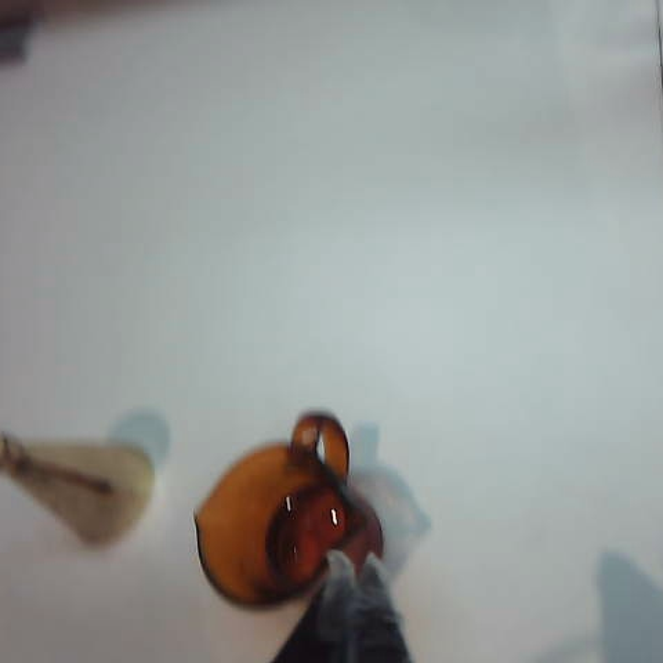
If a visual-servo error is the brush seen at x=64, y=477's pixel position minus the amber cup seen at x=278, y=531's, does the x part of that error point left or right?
Left

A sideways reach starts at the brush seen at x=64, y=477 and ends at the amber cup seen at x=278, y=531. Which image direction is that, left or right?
Right

